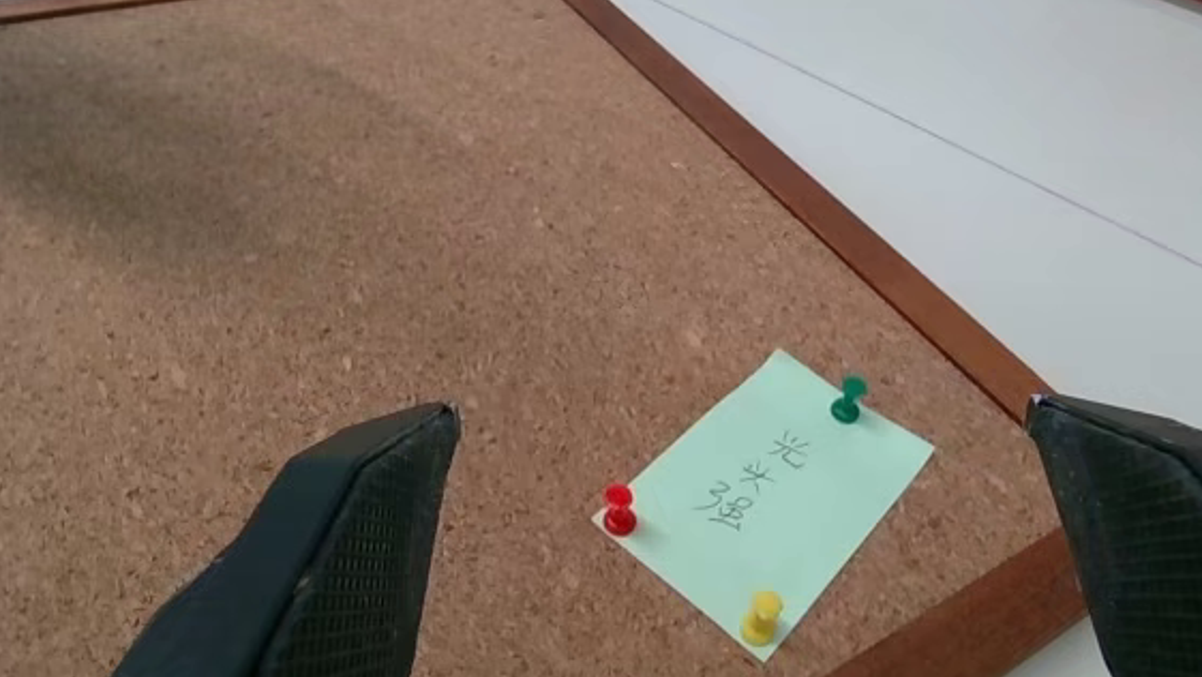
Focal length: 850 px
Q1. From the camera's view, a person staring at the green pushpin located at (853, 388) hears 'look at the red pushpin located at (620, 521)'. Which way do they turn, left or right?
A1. left

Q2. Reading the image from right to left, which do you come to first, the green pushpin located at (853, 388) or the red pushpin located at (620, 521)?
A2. the green pushpin

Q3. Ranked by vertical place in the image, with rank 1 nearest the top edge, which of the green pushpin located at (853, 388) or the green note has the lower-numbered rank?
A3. the green pushpin

